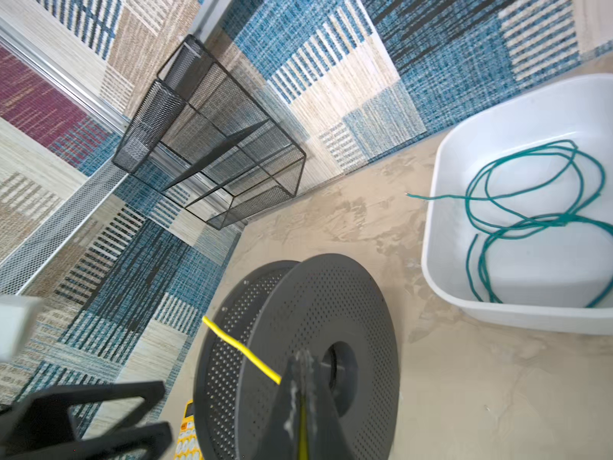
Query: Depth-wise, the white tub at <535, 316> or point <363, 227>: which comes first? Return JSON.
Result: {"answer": "white tub at <535, 316>"}
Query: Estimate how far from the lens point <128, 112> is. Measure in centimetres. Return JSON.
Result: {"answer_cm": 67.3}
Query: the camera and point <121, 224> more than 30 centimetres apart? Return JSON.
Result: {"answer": true}
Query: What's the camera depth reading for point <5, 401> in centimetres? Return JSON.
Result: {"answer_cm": 47.7}
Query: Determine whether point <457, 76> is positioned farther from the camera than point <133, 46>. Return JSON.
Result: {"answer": false}
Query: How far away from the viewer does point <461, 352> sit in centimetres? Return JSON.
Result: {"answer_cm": 26.4}
